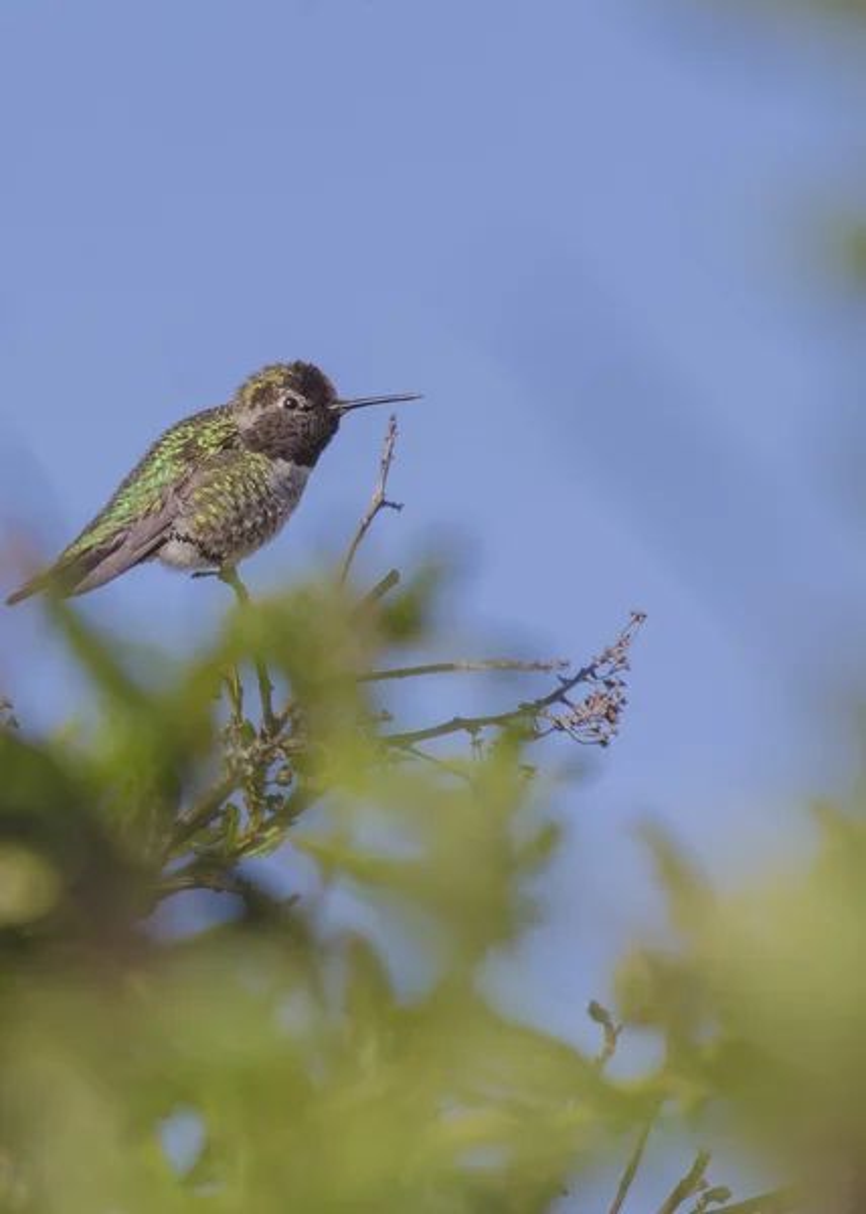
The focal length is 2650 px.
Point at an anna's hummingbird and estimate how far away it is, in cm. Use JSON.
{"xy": [209, 484], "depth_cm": 55.0}
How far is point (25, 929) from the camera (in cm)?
25.2
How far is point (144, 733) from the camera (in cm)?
25.3
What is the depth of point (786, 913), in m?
0.238
